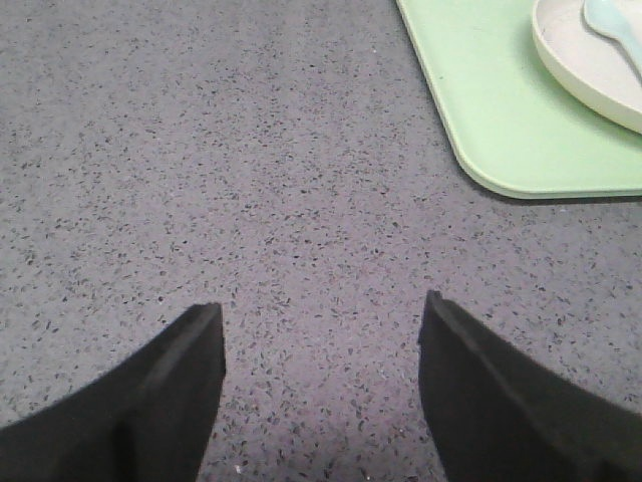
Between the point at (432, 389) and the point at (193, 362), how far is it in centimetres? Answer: 5.2 cm
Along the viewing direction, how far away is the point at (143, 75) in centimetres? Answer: 32.4 cm
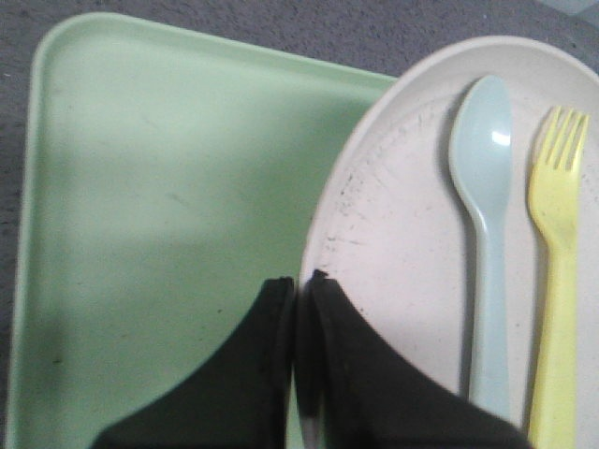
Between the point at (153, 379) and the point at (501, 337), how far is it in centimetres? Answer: 13.4 cm
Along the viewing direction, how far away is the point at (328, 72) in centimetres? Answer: 26.5 cm
